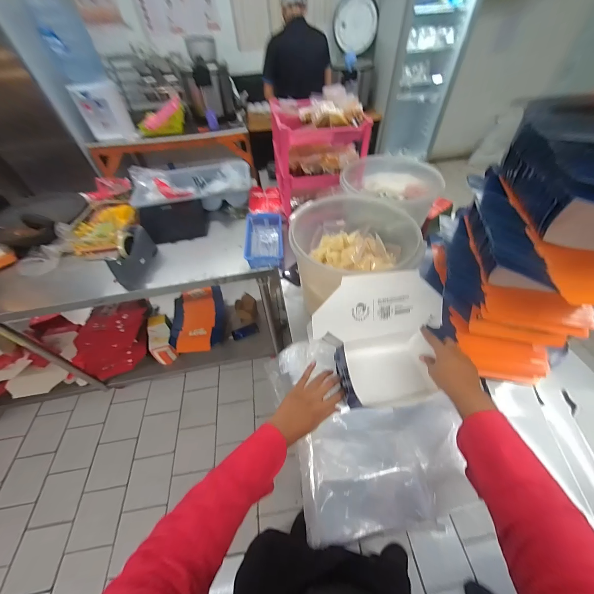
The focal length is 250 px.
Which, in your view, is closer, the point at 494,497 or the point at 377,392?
the point at 494,497

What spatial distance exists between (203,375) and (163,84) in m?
2.051

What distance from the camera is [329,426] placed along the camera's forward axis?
508mm

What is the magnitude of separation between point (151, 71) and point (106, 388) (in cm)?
213.2

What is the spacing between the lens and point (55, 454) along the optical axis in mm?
1176

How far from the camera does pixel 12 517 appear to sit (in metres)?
1.031

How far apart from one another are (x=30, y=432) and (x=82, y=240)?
3.399ft

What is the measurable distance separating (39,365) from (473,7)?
3.102 meters

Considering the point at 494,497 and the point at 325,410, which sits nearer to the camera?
the point at 494,497

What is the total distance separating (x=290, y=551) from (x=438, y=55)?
269.3 centimetres

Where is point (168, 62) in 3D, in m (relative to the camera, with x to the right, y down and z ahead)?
(-0.901, -1.640, 1.746)

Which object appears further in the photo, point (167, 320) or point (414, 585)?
point (167, 320)

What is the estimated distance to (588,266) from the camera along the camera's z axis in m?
0.353

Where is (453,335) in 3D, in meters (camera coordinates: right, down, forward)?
(0.341, 0.084, 0.544)

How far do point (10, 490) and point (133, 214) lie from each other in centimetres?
131.9

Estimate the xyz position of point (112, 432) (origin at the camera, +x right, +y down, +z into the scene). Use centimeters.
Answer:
(-92.3, 67.8, 124.8)

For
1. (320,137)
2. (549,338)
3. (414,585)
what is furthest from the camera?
(414,585)

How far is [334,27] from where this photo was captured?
1.859 metres

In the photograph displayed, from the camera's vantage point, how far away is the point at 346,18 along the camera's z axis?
5.934 ft

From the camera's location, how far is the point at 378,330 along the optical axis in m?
0.488

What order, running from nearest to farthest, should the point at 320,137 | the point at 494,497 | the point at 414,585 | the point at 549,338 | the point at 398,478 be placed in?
the point at 494,497
the point at 398,478
the point at 549,338
the point at 320,137
the point at 414,585

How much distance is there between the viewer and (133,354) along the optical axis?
1258 millimetres

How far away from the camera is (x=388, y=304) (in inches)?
19.11
